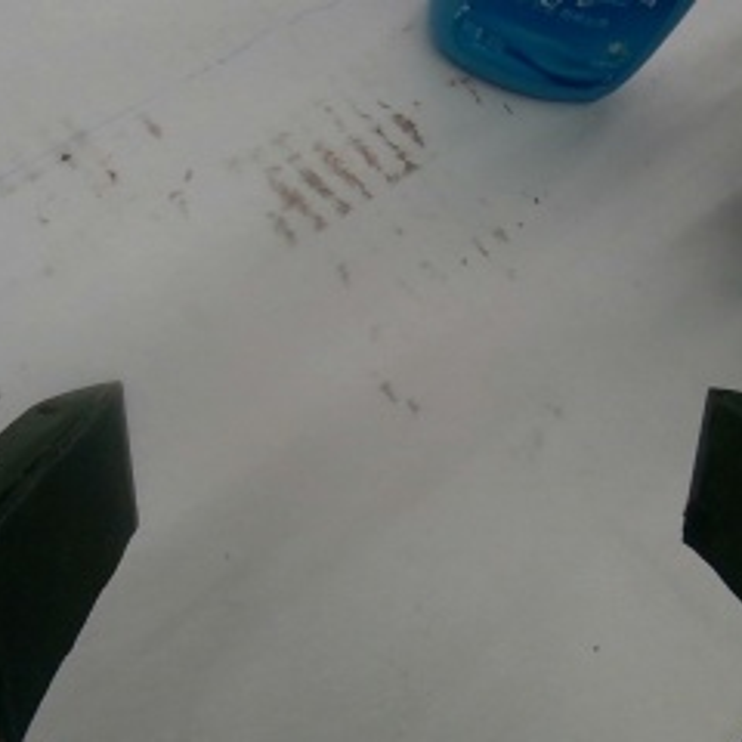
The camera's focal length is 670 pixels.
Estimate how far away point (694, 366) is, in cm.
25.3
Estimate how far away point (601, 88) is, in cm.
26.6
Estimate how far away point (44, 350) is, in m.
0.214
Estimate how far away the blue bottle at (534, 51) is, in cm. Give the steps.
True size ≈ 7.8 cm
Edge pixels: (443, 51), (653, 51)
Size in pixels = 653 − 443 = 210 px
Distance = focal length × true size / size in pixels = 670 × 7.8 / 210 = 24.9 cm
